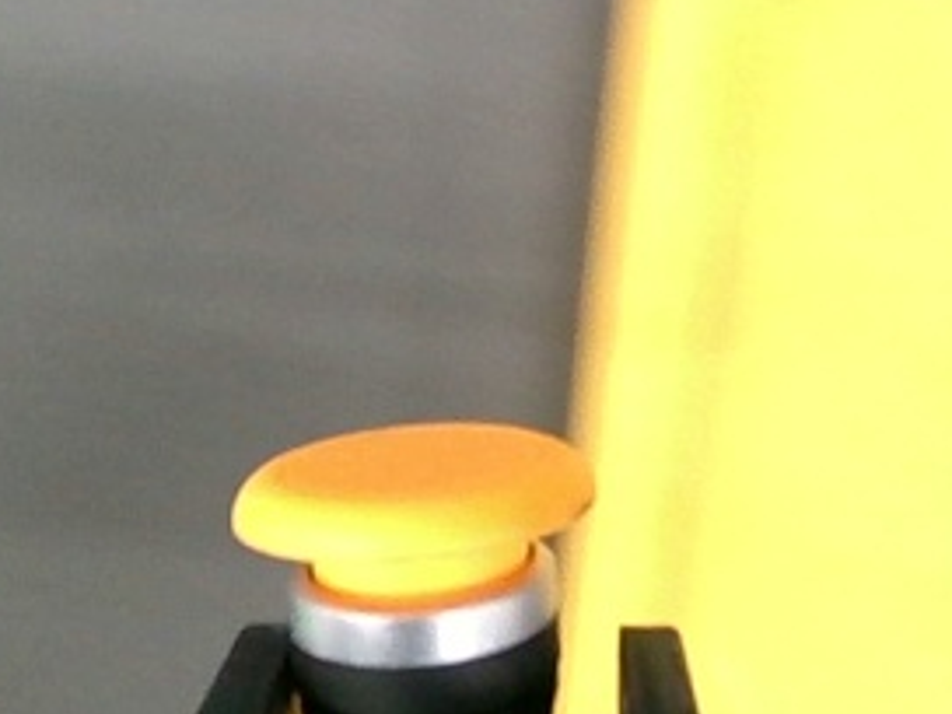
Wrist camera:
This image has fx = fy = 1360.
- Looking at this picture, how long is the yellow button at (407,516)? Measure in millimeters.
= 37
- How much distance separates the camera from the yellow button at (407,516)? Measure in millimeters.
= 135
